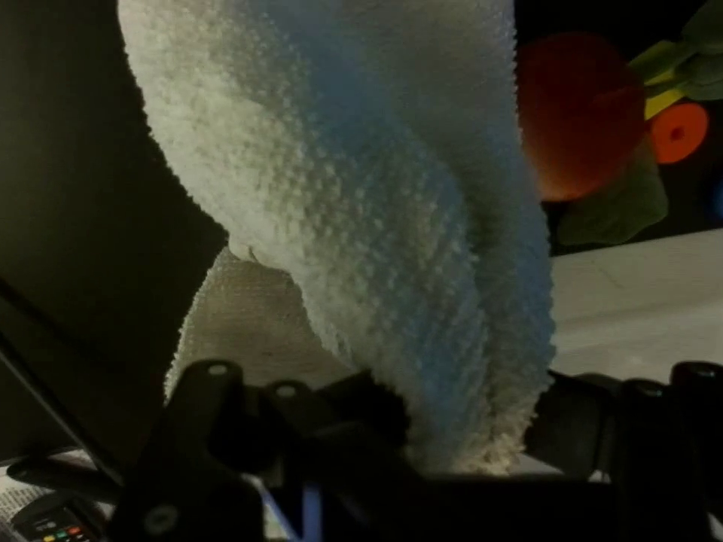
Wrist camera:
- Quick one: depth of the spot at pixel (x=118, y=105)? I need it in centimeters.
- 25.4 centimeters.
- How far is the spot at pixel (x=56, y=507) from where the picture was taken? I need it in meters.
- 0.396 meters.
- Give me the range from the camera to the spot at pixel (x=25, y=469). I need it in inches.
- 14.7 inches.
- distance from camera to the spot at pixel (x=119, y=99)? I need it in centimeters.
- 25.3 centimeters.
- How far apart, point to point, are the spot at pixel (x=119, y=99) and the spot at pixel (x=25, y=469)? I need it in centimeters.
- 27.8 centimeters.
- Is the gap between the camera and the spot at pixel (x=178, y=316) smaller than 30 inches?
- Yes.
